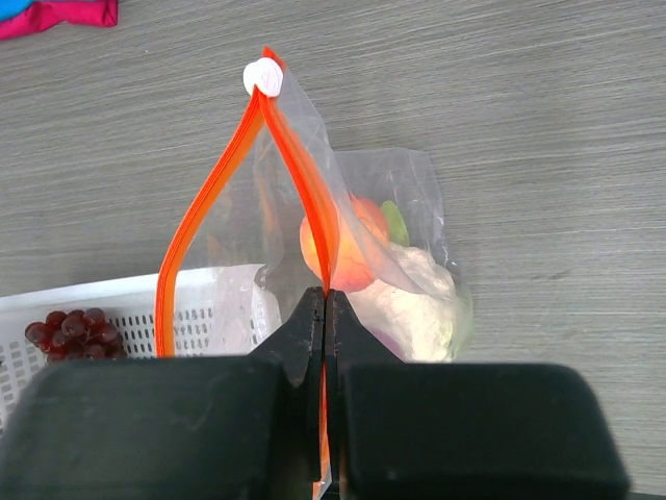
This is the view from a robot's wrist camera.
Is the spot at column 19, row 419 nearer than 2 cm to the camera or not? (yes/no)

no

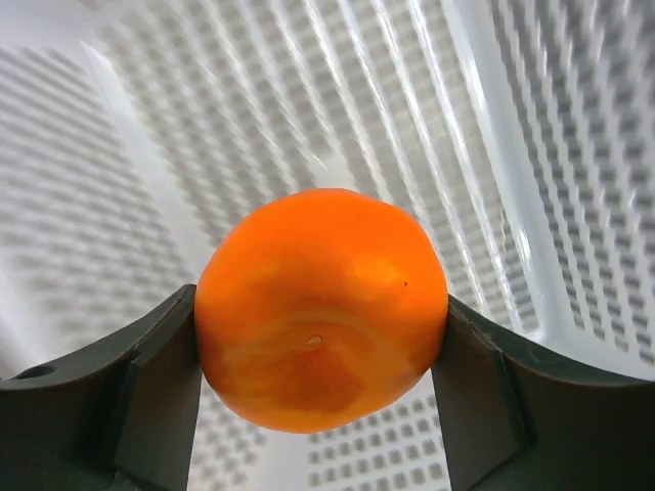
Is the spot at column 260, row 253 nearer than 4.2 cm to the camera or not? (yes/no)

no

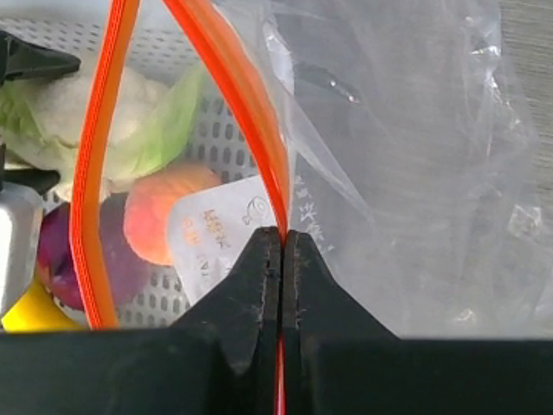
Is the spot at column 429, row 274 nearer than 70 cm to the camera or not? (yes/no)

yes

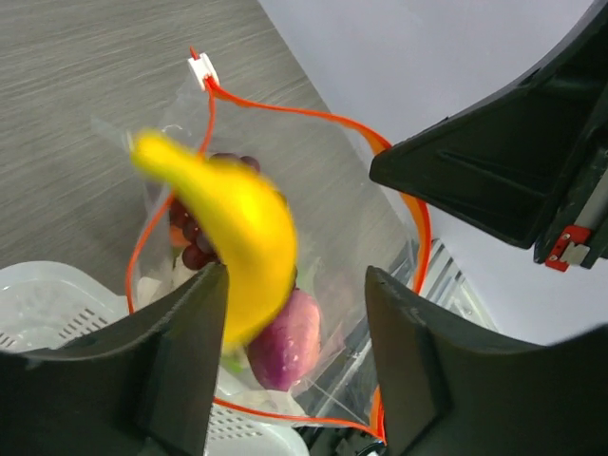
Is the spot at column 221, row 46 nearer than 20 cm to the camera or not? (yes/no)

no

